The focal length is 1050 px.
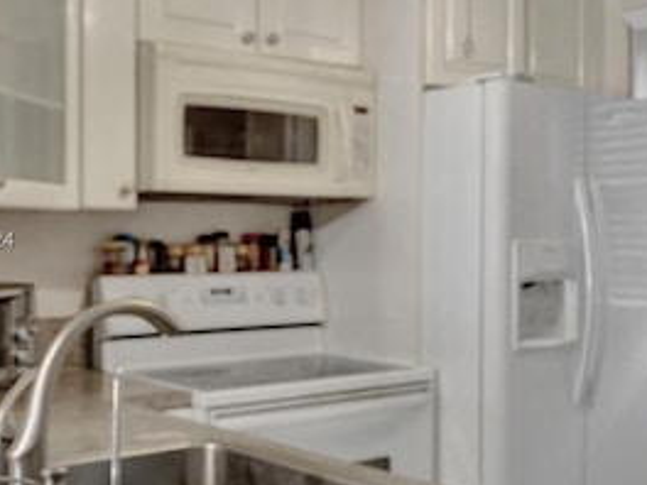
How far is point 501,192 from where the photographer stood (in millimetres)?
2944

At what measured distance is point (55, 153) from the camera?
8.73 feet

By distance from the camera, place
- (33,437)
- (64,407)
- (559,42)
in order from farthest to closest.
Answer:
(559,42), (64,407), (33,437)

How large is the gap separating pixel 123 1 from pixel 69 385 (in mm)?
1007

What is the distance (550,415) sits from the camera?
3043 millimetres

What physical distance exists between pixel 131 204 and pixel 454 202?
3.00 ft

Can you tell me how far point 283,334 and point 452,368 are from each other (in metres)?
0.65

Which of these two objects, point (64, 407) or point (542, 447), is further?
point (542, 447)

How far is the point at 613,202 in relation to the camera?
3.16m

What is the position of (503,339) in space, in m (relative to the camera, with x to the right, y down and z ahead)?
(0.51, 0.28, 2.95)

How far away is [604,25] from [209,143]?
145cm

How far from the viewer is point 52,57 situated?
2666 millimetres

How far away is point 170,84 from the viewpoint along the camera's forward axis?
2971 mm

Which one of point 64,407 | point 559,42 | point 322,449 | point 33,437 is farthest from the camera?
point 559,42

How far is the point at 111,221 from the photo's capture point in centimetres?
330

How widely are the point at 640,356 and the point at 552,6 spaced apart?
1196mm

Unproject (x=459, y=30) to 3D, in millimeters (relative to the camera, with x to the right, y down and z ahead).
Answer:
(421, -655, 3218)

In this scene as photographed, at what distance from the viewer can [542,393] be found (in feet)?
9.93

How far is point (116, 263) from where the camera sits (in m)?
3.22

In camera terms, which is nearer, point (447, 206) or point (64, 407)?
point (64, 407)

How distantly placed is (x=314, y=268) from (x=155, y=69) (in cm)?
97

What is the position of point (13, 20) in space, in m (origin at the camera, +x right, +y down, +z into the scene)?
(-0.68, -0.49, 2.47)

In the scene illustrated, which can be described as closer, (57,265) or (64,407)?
(64,407)
